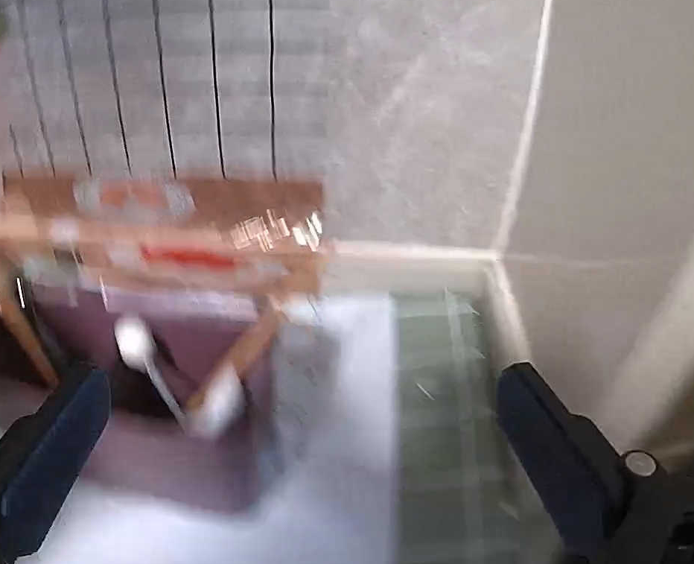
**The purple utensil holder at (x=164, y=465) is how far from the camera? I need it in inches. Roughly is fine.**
around 8 in

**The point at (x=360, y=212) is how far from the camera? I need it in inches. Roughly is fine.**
around 14 in

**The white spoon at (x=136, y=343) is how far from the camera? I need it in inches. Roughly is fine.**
around 9 in

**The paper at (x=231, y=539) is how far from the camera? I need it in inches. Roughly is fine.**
around 10 in

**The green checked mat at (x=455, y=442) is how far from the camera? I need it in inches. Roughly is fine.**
around 11 in

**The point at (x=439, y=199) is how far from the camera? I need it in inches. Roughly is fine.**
around 14 in

